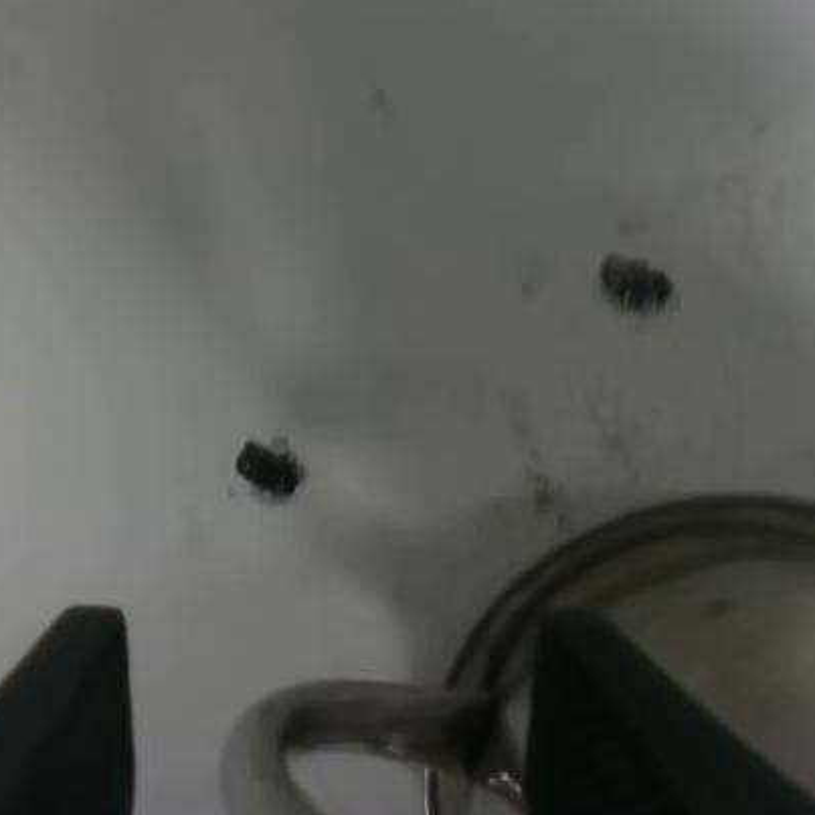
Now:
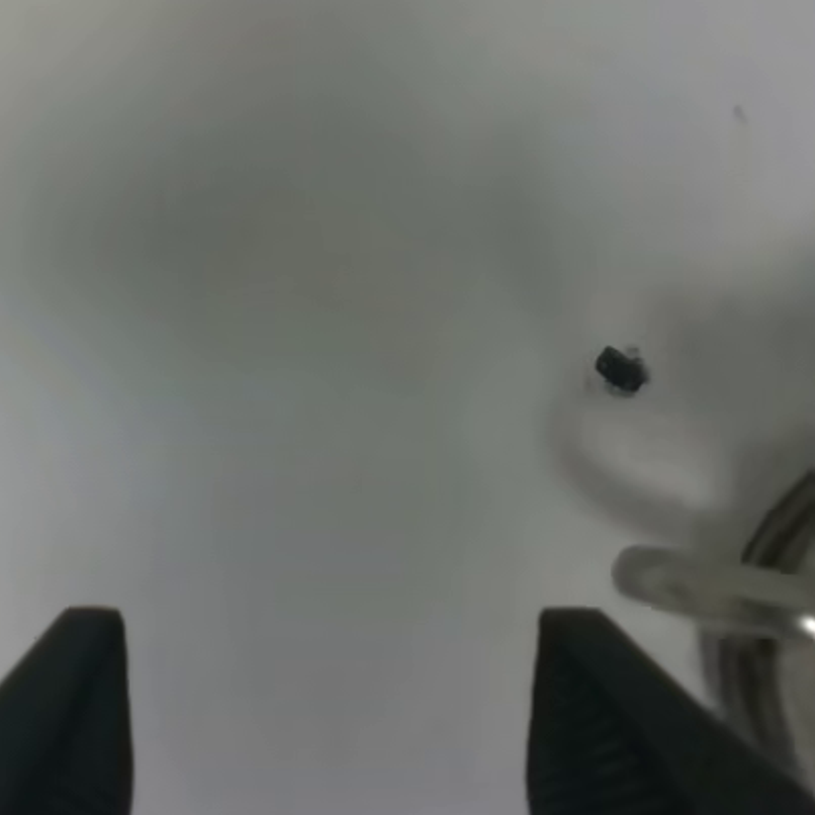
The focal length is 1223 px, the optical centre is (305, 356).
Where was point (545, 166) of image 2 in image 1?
[140, 210]
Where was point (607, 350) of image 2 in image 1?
[249, 446]
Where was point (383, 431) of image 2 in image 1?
out of view
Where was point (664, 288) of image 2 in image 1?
[312, 354]
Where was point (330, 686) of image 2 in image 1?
out of view
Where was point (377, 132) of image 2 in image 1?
out of view
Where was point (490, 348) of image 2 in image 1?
[107, 464]
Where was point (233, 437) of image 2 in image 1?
out of view
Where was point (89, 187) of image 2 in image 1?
out of view
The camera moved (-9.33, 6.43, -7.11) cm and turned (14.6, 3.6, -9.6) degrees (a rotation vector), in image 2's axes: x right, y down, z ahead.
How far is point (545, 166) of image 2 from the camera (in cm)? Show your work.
Match in image 1: (140, 210)
Lens distortion: small
With the camera's turn undone = (140, 210) rotated by (-14.6, -3.6, 9.6) degrees = (62, 490)
Shift in x = 62 - 545 = -483 px
Pixels from centre = 62 - 305 = -243 px
Depth = (focal length * move right - pixels from centre * move ahead) / shift = (1223 * (-9.33) - (-243) * (-7.11)) / (-483) = (-11410.59 - 1727.73) / (-483) = -13138.32 / (-483) = 27.2 cm
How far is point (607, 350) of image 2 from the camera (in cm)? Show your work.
Match in image 1: (249, 446)
Lens distortion: small
With the camera's turn undone = (249, 446) rotated by (-14.6, -3.6, 9.6) degrees = (124, 754)
Shift in x = 124 - 607 = -483 px
Pixels from centre = 124 - 305 = -181 px
Depth = (focal length * move right - pixels from centre * move ahead) / shift = (1223 * (-9.33) - (-181) * (-7.11)) / (-483) = (-11410.59 - 1286.91) / (-483) = -12697.5 / (-483) = 26.3 cm
